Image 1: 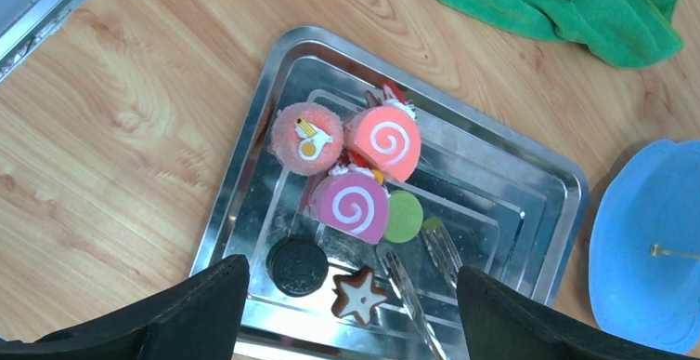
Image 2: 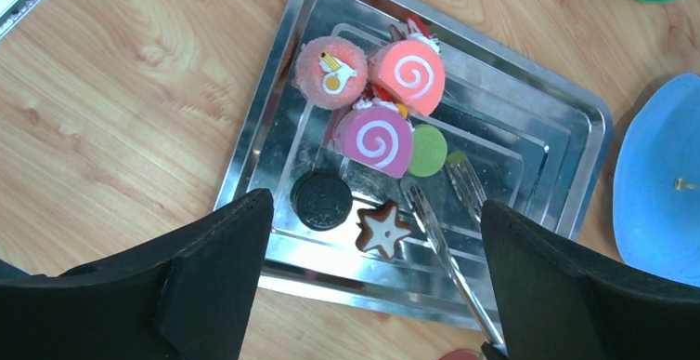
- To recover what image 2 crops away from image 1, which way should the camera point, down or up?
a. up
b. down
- a
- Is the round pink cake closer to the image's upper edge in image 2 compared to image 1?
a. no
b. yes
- b
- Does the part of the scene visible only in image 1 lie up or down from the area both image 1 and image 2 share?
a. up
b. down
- a
